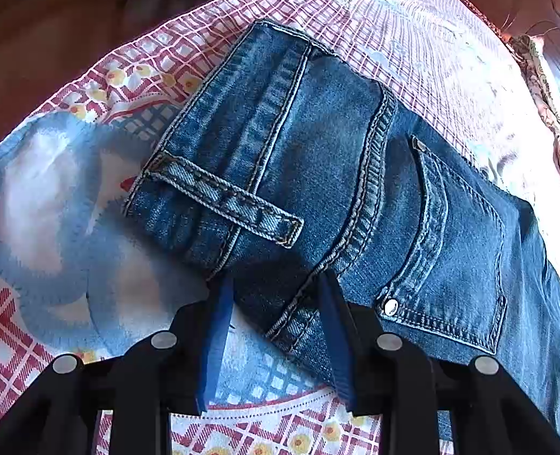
Input: Range to the point at column 410, row 233? I need it in meters.
Output: 0.153 m
Input: Q: distance between the point at column 364, row 291 and the point at column 410, row 233? I need it in meters.
Output: 0.041 m
Input: How far away does the point at column 132, row 82 sit from the point where this was shot? I need it in meters.
Output: 0.130 m
Input: Tell me the distance from the viewpoint to the point at column 212, row 380. I need it in meters.
Output: 0.077 m
